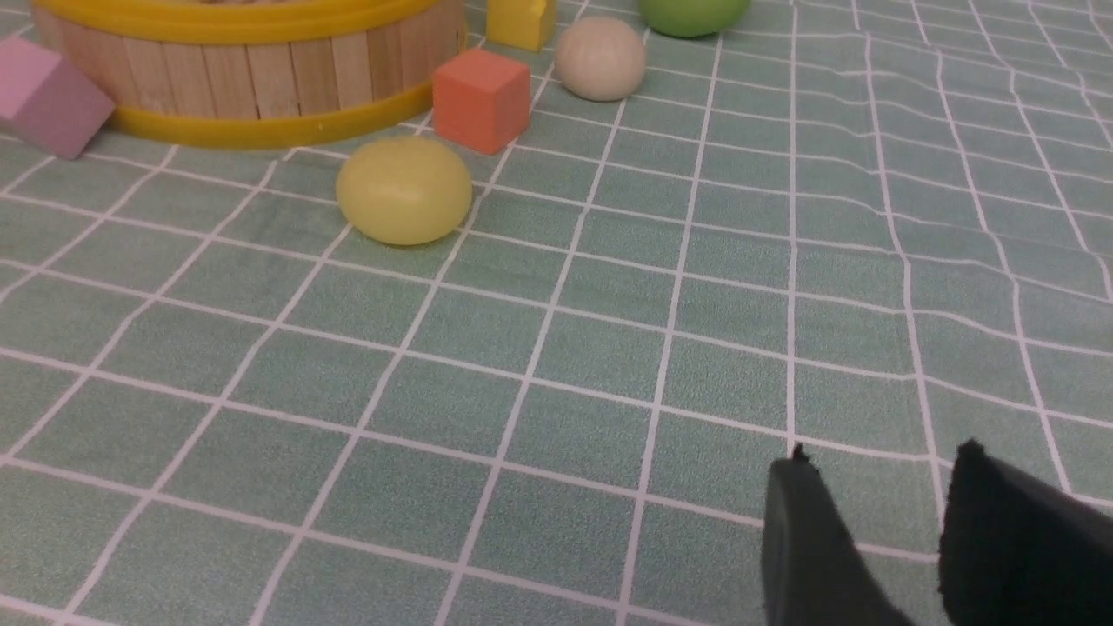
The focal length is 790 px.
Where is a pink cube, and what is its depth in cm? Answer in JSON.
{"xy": [56, 109], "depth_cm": 35.9}
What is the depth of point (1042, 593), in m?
0.10
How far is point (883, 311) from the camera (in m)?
0.34
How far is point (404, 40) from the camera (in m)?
0.40
